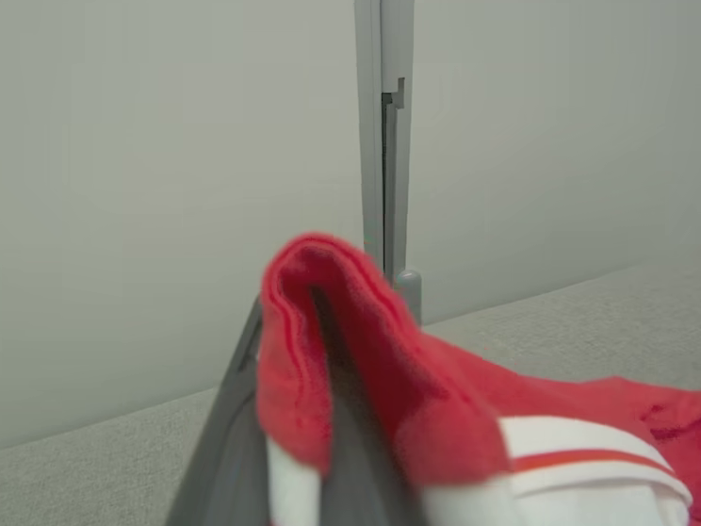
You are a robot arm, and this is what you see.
<question>Tell me how much more distant pixel (529, 83) is than pixel (216, 80). Reply in plain English.</question>
<answer>Measured from the camera, pixel (529, 83) sits behind pixel (216, 80) by 13.5 centimetres.</answer>
<question>Depth estimate for pixel (198, 60), please. Reply in plain English.</question>
<answer>The range from the camera to pixel (198, 60) is 41.8 centimetres.</answer>
<question>What's the camera depth reading for pixel (700, 118)? Reply in plain English.</question>
<answer>By my estimate, pixel (700, 118) is 67.4 centimetres from the camera.</answer>
